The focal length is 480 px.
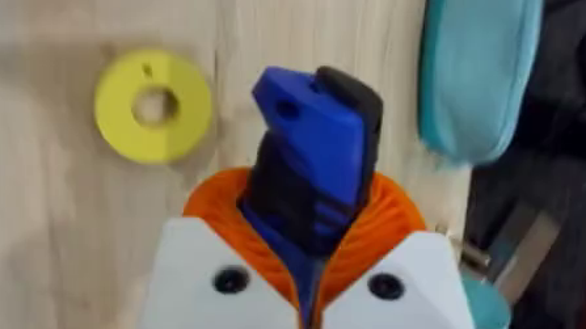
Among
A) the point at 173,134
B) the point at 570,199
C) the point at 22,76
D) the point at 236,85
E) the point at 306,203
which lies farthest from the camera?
the point at 570,199

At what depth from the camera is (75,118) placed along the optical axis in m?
0.36

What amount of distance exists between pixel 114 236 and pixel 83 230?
0.03 meters

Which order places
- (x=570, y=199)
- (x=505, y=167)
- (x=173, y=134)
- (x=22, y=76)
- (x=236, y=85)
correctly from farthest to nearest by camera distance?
(x=570, y=199)
(x=505, y=167)
(x=236, y=85)
(x=173, y=134)
(x=22, y=76)

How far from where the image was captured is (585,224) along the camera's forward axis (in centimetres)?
218.7

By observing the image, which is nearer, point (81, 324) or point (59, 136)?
point (59, 136)

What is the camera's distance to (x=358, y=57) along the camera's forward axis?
461 mm

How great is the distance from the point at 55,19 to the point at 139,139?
103 mm

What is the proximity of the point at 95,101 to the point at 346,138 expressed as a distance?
0.27m

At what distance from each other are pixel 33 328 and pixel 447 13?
457 mm

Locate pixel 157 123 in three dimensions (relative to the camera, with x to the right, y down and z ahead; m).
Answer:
(-0.109, -0.033, 0.385)

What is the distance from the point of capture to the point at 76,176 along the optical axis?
0.37 m

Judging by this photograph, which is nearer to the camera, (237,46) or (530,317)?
(237,46)

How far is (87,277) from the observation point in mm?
395

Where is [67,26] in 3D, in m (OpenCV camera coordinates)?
(-0.162, -0.099, 0.342)

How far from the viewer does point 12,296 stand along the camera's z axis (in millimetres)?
372

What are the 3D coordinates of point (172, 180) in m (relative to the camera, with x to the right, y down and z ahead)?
(-0.102, 0.013, 0.407)

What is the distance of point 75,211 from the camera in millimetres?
377

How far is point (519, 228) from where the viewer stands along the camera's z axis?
6.337 feet

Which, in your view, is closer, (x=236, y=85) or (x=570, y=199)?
(x=236, y=85)

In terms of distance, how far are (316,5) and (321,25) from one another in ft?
0.06

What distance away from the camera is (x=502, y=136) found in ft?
1.48

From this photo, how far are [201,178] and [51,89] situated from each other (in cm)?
13.6
